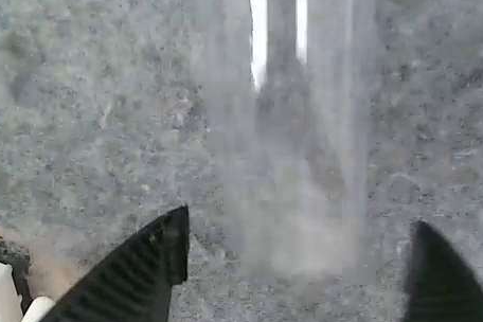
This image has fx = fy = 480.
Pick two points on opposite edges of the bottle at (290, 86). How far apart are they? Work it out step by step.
True span ≈ 5.5 cm
Opposite edges: (200, 86), (368, 86)
Span in pixels = 368 − 200 = 168 px
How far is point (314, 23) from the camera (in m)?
0.149
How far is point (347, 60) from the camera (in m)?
0.153
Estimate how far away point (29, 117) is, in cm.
16.0
